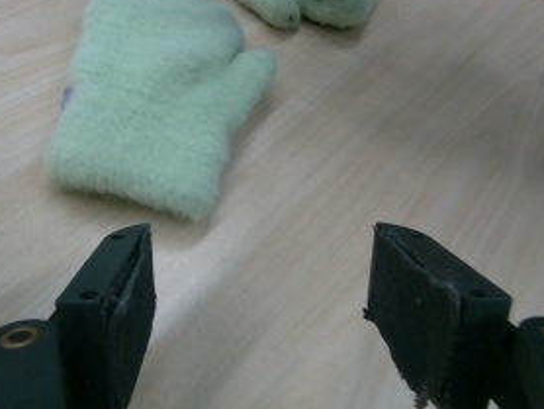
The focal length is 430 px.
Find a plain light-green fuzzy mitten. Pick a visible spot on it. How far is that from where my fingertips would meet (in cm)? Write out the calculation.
Where the fingertips would meet: at (267, 251), depth ≈ 11.4 cm
Plain light-green fuzzy mitten: at (169, 81), depth ≈ 16.2 cm
Forward = object depth - fingertip depth = 16.2 - 11.4 = 4.8 cm
Right of the fingertips ≈ -3.3 cm
Down from the fingertips ≈ -6.2 cm
Distance = √(forward² + right² + down²) = √(4.8² + (-3.3)² + (-6.2)²) = 8.5 cm
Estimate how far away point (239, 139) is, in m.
0.18
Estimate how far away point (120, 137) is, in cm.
14.8
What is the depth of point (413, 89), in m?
0.22
